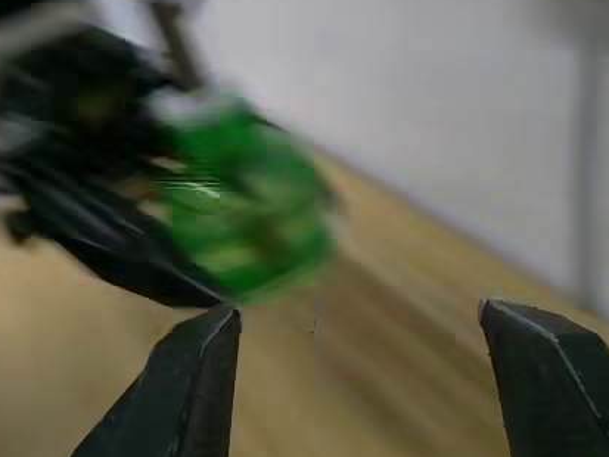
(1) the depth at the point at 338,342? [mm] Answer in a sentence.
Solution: Along the camera's viewing axis, the point at 338,342 is 287 millimetres out.
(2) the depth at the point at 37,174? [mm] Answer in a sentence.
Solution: Along the camera's viewing axis, the point at 37,174 is 171 millimetres out.
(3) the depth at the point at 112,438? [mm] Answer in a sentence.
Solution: Along the camera's viewing axis, the point at 112,438 is 65 millimetres out.
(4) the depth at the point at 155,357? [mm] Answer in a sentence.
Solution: Along the camera's viewing axis, the point at 155,357 is 77 millimetres out.
